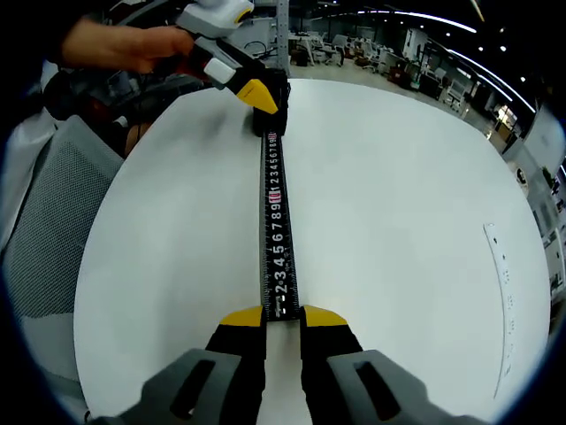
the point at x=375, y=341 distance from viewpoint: 11.1 centimetres
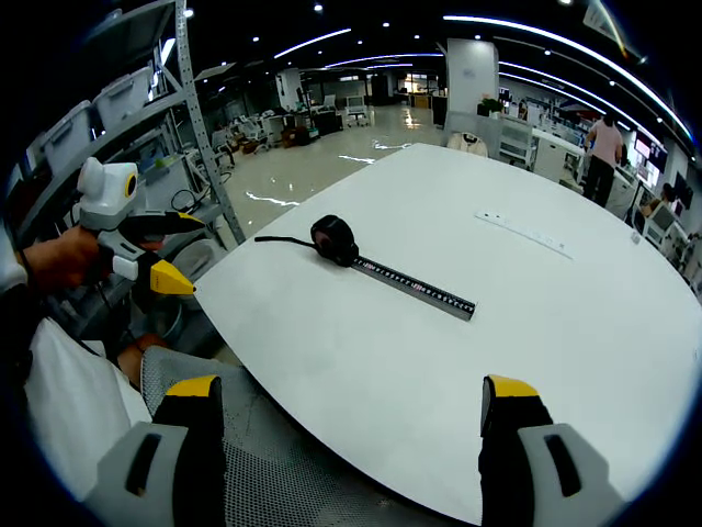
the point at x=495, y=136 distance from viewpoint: 123.8 centimetres
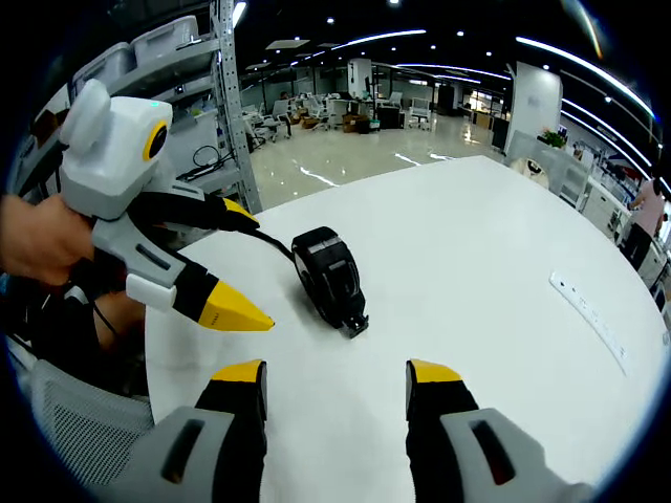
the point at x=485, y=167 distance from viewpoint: 62.3 centimetres
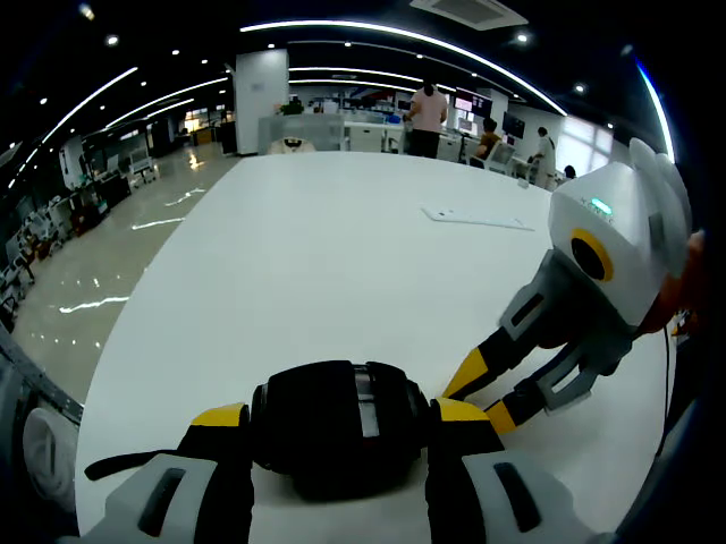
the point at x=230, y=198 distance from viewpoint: 42.5 centimetres
